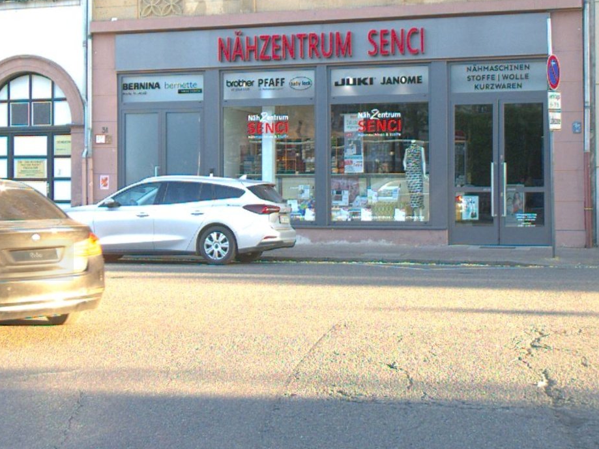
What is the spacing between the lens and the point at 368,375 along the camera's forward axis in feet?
24.8

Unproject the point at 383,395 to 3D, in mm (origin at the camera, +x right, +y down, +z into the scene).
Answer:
(554, 1069, 7029)

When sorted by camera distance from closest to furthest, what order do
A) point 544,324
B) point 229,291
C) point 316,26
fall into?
1. point 544,324
2. point 229,291
3. point 316,26

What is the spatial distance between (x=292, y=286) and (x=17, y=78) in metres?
12.9

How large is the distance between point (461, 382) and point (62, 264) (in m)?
3.72

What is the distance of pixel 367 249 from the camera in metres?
20.6

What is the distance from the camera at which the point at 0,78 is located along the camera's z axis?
940 inches

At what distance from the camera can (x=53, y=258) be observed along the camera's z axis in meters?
9.17

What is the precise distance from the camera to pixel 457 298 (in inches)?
459

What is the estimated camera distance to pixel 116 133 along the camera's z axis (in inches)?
909

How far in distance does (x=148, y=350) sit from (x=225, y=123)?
14532 millimetres

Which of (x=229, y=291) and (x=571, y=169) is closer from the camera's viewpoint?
(x=229, y=291)

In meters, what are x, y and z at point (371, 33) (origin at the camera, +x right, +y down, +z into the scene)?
(1.46, -3.71, 21.32)

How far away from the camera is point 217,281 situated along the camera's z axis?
14.3 m

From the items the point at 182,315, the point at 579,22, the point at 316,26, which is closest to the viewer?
the point at 182,315

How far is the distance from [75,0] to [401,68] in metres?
7.53

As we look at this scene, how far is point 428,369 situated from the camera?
25.4 ft

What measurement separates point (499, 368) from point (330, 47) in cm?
1455

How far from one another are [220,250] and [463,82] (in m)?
6.44

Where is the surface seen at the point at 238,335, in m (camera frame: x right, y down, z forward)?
(-0.56, 0.95, 9.59)

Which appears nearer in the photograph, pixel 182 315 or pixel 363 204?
pixel 182 315

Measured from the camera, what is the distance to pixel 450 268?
55.5 feet

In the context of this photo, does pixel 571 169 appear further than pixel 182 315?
Yes
